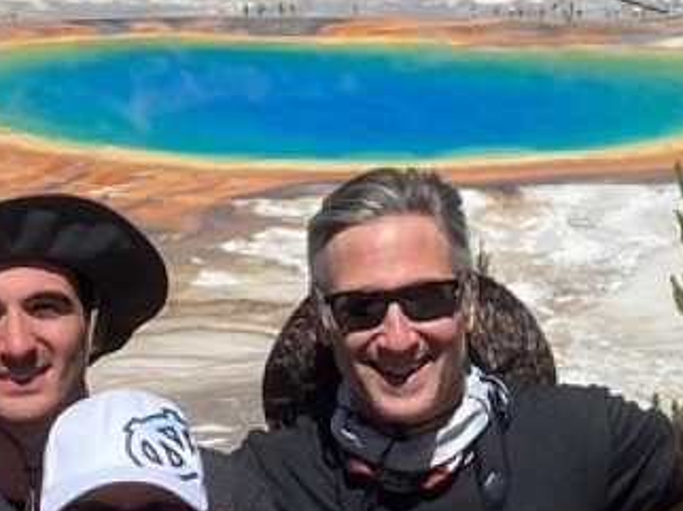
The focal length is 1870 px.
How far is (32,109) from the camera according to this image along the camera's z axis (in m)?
34.9

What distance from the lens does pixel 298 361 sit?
3.46m

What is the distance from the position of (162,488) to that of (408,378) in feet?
2.05

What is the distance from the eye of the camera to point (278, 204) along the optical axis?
26540 mm

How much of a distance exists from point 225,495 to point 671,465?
2.70 feet

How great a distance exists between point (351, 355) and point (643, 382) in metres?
15.5

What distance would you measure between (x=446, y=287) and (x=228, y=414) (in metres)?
14.4

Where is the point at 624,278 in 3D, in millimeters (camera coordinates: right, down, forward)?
(3379, 277, 22261)

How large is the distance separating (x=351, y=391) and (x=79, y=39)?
41.0m

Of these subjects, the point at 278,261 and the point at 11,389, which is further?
the point at 278,261

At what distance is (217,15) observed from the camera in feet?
156

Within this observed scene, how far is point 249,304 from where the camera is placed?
21931 mm

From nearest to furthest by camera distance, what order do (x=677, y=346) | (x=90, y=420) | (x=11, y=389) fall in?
(x=90, y=420)
(x=11, y=389)
(x=677, y=346)

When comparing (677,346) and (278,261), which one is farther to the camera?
(278,261)

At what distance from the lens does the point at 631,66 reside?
126ft

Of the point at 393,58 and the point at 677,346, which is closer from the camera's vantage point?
the point at 677,346

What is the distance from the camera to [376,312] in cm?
316

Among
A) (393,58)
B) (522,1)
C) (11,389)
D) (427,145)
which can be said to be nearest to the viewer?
(11,389)

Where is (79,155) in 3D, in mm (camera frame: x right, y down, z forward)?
(-4194, -1593, 30338)

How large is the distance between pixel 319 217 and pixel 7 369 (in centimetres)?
59

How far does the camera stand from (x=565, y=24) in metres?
44.2

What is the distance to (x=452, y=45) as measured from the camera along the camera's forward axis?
41.9 m

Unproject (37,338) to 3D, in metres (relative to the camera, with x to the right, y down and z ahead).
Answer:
(-0.52, 0.14, 3.25)
